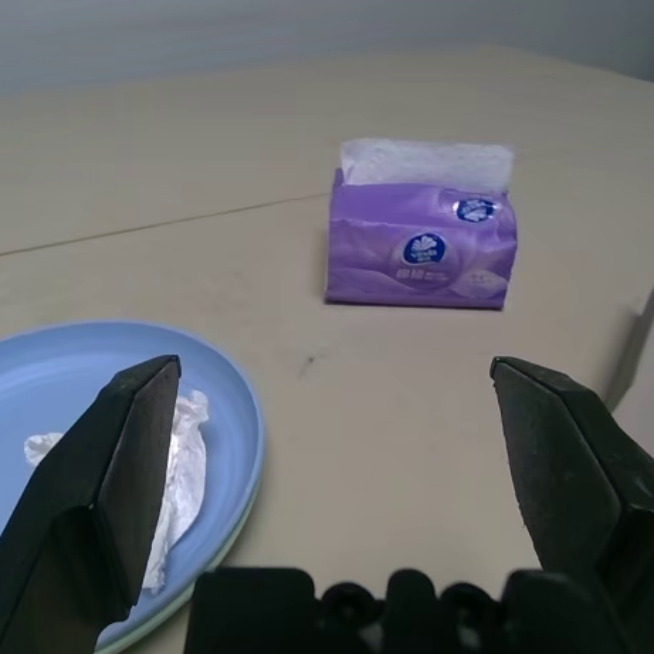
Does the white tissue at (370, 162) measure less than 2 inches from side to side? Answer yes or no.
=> yes
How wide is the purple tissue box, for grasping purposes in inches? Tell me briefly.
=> 3.0 inches wide.
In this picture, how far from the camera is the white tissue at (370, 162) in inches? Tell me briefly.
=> About 14.3 inches.
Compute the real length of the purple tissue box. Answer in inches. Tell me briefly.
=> Roughly 4.4 inches at its longest.
